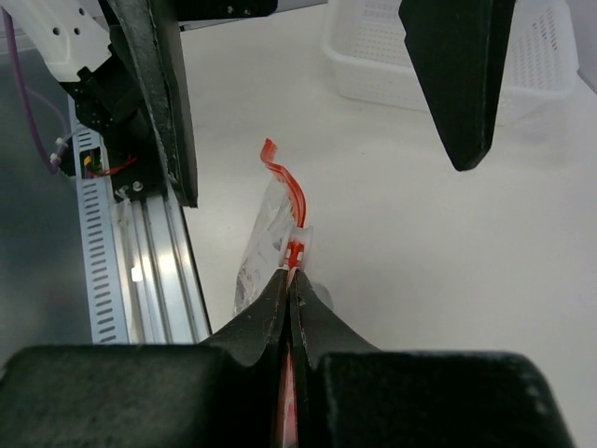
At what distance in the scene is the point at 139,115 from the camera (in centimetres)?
48.8

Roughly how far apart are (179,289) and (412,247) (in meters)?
0.30

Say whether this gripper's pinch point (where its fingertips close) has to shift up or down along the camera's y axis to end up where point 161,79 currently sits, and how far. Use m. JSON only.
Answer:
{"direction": "up", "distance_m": 0.055}

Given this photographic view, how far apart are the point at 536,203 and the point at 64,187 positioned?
2.183 feet

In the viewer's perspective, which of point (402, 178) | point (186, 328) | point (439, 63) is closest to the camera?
point (439, 63)

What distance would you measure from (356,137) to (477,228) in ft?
0.71

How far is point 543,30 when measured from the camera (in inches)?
22.27

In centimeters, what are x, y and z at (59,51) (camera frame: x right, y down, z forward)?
(-24.4, -17.9, 36.8)

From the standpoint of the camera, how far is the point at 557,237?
1.616ft

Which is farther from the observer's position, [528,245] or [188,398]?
[528,245]

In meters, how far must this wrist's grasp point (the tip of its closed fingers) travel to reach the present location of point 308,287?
0.03

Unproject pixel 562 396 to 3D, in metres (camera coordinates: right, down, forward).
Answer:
(0.296, 0.189, 0.405)

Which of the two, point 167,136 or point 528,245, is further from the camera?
point 528,245

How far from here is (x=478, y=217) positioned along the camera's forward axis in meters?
0.50

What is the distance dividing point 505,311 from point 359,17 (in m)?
0.55

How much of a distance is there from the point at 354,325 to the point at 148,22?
15.73 inches

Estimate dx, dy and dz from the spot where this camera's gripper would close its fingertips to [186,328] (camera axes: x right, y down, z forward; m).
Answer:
(-0.127, 0.098, 0.276)

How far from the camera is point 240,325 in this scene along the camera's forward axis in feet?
0.30

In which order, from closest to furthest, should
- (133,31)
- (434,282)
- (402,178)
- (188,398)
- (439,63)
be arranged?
(188,398), (133,31), (439,63), (434,282), (402,178)

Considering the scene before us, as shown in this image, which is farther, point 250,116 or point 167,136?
point 250,116

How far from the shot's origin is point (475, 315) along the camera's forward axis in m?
0.44

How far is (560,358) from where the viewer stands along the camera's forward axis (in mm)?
422

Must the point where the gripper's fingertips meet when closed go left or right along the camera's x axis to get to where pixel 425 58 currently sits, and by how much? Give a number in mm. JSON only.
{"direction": "right", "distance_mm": 47}

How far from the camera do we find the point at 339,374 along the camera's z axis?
0.03m

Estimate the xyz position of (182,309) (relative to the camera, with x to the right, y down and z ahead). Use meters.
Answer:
(-0.138, 0.098, 0.434)

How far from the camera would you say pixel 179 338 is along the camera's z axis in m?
0.42

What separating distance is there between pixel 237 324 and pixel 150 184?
454mm
